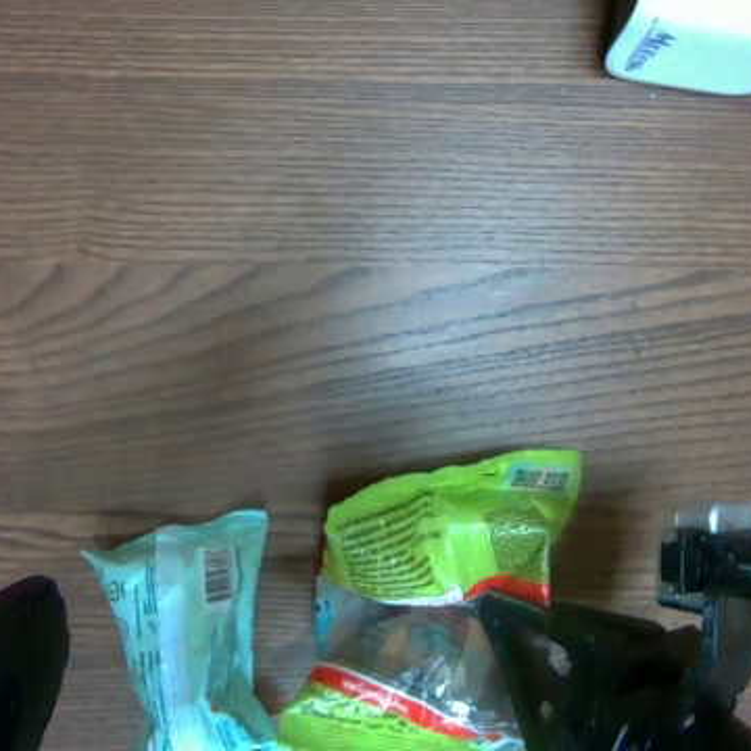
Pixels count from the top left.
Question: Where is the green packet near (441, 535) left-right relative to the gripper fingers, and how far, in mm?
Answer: 12 millimeters to the right

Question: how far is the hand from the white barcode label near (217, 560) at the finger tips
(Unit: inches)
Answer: 9.7 inches

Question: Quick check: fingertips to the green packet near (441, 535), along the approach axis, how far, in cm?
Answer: 17.3 centimeters

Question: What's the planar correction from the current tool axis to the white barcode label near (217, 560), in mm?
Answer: 92 millimeters to the left, then 144 millimeters down

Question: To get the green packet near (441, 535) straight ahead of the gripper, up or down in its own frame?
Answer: down

